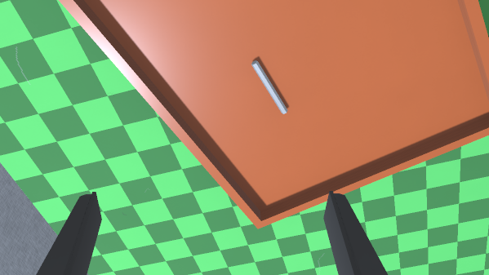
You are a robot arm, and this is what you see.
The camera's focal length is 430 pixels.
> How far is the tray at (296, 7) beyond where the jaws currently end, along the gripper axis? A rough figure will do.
101 mm.
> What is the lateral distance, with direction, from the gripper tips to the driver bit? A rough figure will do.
27 mm to the right.
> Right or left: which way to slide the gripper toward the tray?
Right.
